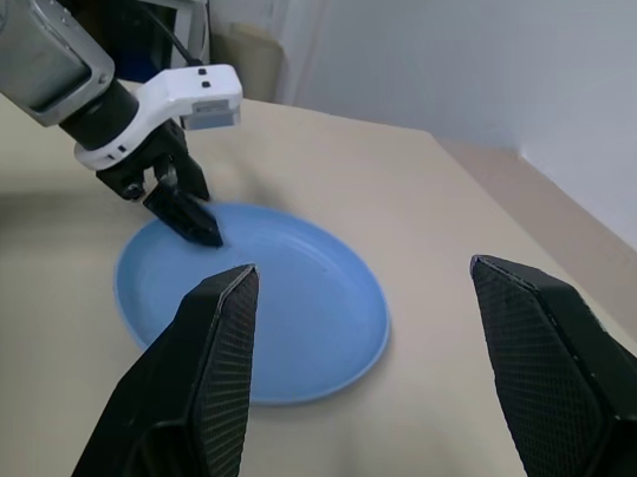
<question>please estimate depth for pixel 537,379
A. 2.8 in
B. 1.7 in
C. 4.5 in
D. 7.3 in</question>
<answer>A. 2.8 in</answer>
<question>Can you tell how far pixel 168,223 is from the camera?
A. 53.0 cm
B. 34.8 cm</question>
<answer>B. 34.8 cm</answer>
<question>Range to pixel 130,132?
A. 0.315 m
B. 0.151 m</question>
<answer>A. 0.315 m</answer>
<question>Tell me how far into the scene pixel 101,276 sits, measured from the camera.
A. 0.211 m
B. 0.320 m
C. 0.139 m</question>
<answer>B. 0.320 m</answer>
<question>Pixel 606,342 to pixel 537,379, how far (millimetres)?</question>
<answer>12 mm</answer>
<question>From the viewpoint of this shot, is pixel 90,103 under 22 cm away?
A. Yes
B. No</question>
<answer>B. No</answer>
